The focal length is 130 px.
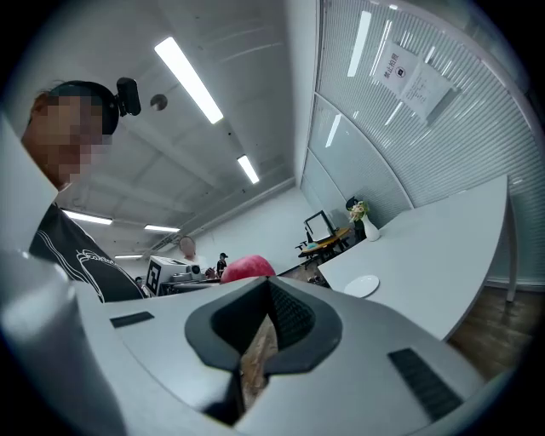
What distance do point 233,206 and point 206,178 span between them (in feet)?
4.957

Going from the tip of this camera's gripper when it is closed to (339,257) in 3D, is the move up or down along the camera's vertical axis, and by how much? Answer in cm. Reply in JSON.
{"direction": "down", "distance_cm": 30.5}

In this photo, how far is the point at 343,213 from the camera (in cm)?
229.4

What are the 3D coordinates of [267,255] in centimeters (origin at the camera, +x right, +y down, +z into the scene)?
(-13.8, 143.4, 451.0)

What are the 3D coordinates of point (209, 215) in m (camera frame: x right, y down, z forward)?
(-2.507, 0.025, 4.931)

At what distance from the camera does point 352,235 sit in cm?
210.3

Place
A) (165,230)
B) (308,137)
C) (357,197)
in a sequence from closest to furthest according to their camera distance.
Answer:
1. (357,197)
2. (308,137)
3. (165,230)

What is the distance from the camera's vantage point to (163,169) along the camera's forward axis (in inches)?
104.23

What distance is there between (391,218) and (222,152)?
3.794 meters

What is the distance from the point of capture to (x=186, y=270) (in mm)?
215

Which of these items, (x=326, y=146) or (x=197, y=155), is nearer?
(x=326, y=146)

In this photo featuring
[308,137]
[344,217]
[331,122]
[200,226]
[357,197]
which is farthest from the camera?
[200,226]

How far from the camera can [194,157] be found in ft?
9.376

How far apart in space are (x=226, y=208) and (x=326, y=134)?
4.275 m

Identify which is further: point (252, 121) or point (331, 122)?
point (252, 121)

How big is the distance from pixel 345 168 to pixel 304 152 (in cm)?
121.1

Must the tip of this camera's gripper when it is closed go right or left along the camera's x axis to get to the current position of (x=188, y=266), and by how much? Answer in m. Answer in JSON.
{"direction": "left", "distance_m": 0.155}

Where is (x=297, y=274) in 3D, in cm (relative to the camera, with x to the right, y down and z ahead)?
(76.9, 176.0, 357.0)

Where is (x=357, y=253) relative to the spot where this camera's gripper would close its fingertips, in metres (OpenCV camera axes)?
(0.651, 0.234, 0.737)

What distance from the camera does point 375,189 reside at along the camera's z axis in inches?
49.03

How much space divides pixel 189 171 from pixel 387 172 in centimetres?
418.6

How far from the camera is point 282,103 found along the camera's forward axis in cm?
246.6

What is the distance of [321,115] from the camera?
4.679 ft

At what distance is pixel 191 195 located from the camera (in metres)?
4.057

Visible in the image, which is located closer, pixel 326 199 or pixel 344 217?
pixel 344 217

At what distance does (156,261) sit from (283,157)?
4840mm

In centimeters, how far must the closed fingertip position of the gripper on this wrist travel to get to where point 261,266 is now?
6.4
